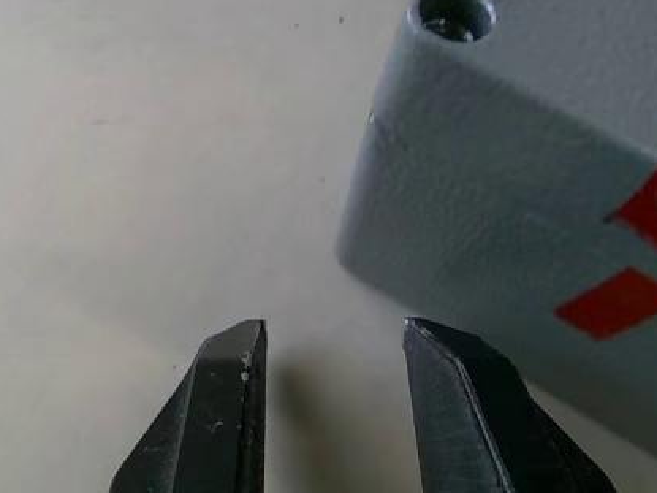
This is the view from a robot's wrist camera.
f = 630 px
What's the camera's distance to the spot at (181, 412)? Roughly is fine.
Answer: 0.07 m
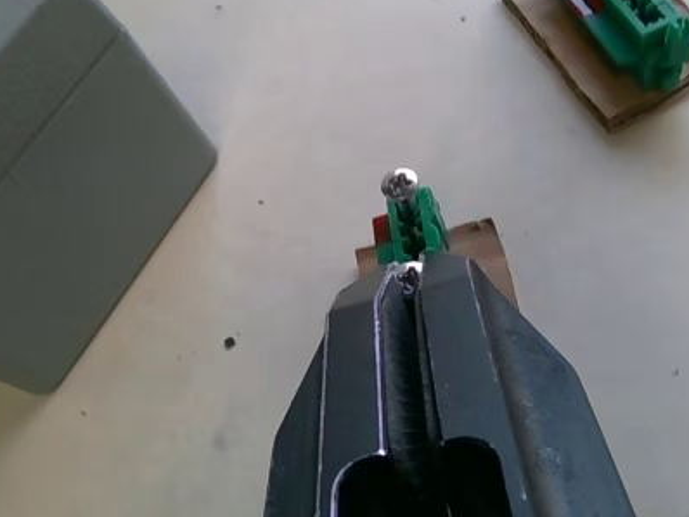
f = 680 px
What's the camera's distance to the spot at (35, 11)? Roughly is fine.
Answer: 0.12 m
